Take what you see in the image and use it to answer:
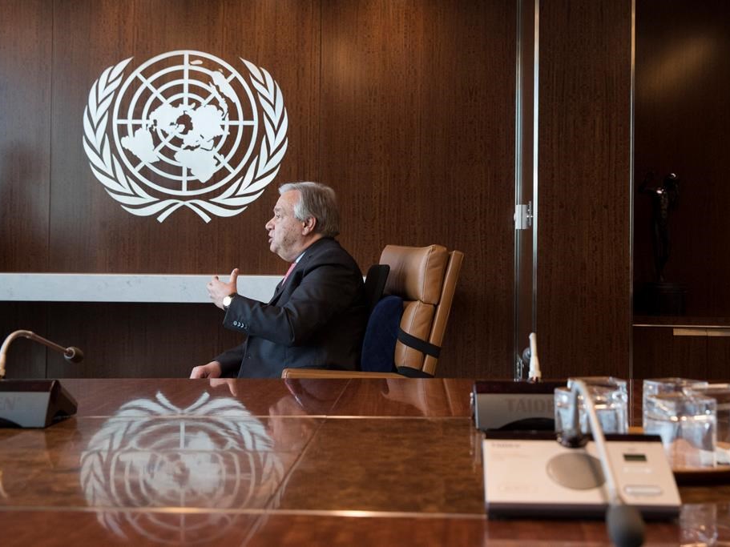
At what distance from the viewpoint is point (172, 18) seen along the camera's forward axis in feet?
14.9

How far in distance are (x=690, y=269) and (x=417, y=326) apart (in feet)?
7.58

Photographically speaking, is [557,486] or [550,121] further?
[550,121]

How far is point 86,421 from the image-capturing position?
1340 millimetres

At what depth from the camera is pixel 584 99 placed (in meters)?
3.52

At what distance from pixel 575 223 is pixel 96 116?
2648 mm

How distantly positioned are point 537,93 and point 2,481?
3.04 meters

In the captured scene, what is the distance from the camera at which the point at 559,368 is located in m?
3.60

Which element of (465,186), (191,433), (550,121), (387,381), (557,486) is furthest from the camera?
(465,186)

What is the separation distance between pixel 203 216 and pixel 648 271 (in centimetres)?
243

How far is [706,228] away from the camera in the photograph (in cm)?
458

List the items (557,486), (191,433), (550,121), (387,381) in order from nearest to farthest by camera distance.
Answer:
(557,486), (191,433), (387,381), (550,121)

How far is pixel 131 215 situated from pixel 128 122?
51 cm

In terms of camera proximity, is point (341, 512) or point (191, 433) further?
point (191, 433)

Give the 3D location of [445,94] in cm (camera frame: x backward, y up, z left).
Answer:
(-454, 97, -44)

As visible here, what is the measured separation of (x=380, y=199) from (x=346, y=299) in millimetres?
1697

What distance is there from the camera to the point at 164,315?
4.61 metres

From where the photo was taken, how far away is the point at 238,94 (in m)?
4.55

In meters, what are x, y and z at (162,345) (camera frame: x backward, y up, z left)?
(-4.61, -0.40, 1.12)

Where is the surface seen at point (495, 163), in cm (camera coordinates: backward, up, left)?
(-453, 59, -71)

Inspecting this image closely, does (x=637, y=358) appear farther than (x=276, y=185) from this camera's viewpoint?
No

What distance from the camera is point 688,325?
3.80m

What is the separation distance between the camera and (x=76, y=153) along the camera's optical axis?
15.0 ft
